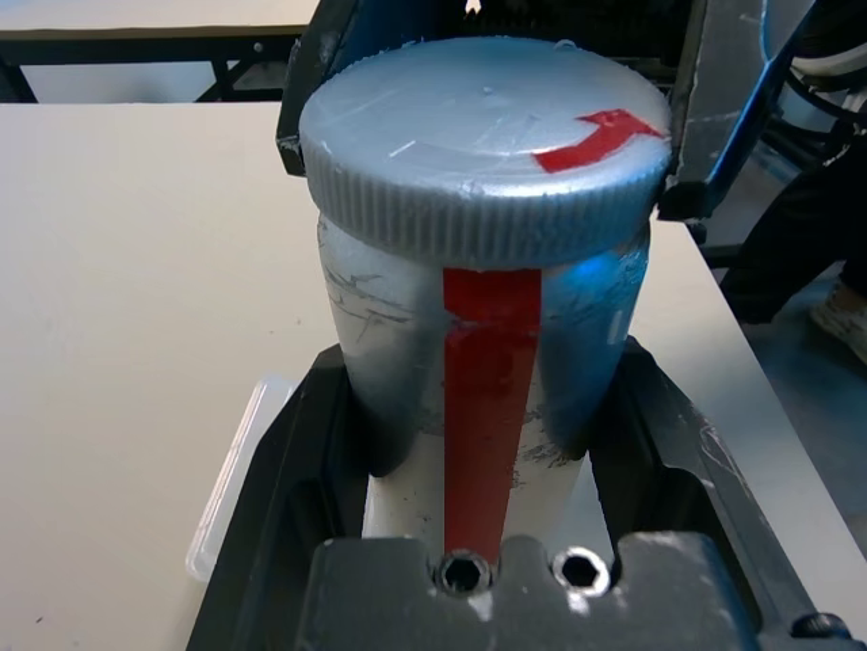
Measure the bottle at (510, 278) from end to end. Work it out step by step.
Real span ~ 7.4 cm
Edge pixels: (468, 39), (542, 457)
Span in the image = sqrt((542 - 468)**2 + (457 - 39)**2) = 424 px
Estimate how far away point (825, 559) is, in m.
0.214
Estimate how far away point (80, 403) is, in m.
0.276
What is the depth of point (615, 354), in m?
0.089
